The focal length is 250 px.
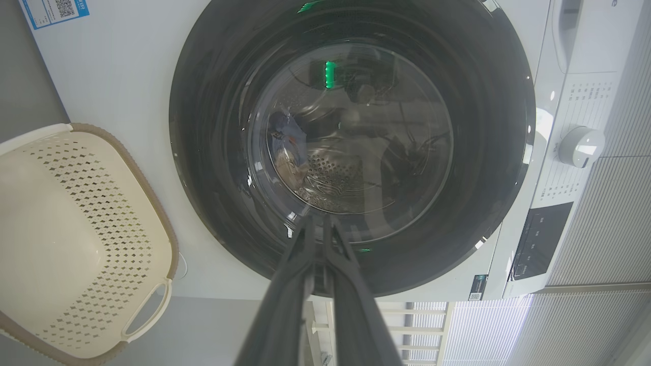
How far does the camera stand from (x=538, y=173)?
335 mm

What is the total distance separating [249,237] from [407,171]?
25.8 centimetres

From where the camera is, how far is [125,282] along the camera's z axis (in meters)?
0.40

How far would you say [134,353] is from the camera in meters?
0.49

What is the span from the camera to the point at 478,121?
0.30 m

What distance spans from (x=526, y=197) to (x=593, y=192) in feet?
0.35

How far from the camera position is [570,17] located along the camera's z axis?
261 millimetres

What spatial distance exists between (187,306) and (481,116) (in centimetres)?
79.4

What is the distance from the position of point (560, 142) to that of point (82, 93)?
0.68 metres

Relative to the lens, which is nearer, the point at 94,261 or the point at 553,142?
the point at 553,142

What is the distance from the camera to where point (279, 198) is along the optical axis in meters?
0.41

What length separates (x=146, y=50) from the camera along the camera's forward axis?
0.32 m

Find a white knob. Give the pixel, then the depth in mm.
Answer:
(580, 146), 306 mm

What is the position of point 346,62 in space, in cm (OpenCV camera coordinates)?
(2.8, -14.7, 31.5)

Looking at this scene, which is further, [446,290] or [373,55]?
[446,290]

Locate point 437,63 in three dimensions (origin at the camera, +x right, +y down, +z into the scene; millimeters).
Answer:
(134, -135, 290)

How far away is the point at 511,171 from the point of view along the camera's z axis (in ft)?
0.98
